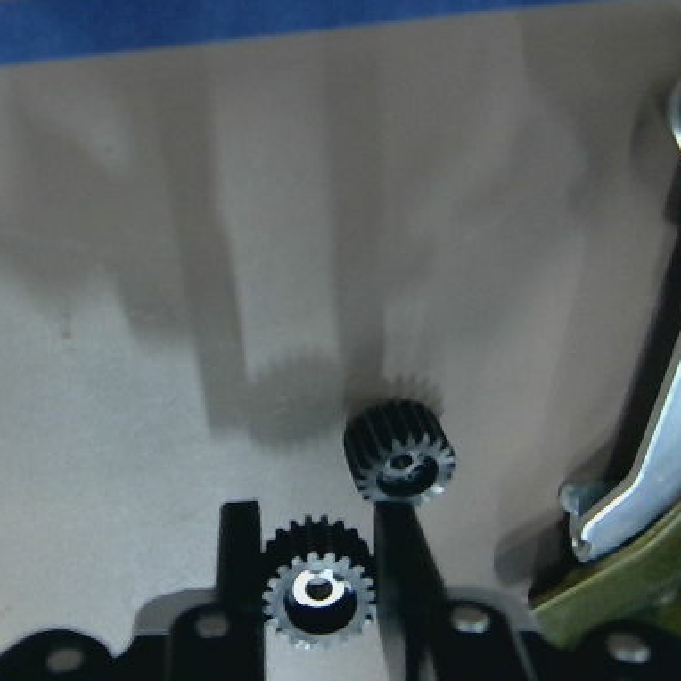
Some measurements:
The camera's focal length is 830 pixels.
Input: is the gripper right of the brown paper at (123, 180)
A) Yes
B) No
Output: A)
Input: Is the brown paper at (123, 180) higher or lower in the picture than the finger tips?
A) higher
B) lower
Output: A)
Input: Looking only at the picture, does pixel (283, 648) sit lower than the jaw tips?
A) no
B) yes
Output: B)
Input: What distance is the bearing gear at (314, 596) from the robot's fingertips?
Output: 0.008 m
